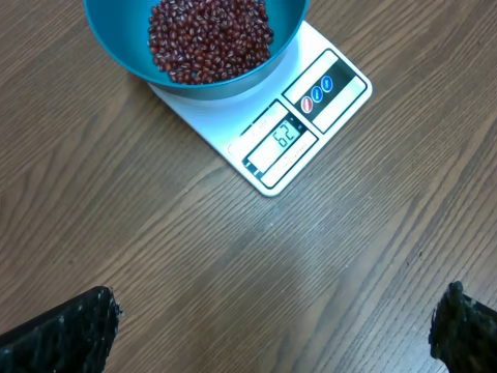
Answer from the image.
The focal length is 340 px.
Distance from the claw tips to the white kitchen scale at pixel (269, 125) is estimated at 237 mm.
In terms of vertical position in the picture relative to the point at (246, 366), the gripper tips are further up.
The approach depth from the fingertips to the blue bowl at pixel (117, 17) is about 233 mm.
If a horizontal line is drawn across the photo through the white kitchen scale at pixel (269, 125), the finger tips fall below it.
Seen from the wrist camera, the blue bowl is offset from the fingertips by 133 mm left.
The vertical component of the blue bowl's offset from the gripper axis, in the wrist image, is 77 mm up.
